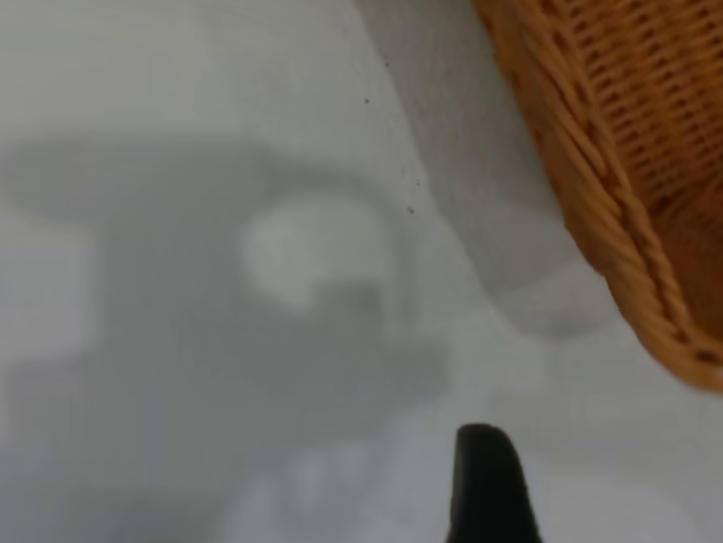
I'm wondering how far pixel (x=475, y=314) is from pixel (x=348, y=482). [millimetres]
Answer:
~79mm
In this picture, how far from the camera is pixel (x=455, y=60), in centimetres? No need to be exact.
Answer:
~30cm
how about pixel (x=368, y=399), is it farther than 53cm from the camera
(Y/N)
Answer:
N
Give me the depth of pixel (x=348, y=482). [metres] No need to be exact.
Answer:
~0.30m
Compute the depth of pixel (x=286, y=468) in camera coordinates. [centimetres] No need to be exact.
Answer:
~30cm
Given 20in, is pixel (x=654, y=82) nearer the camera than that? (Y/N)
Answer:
Y
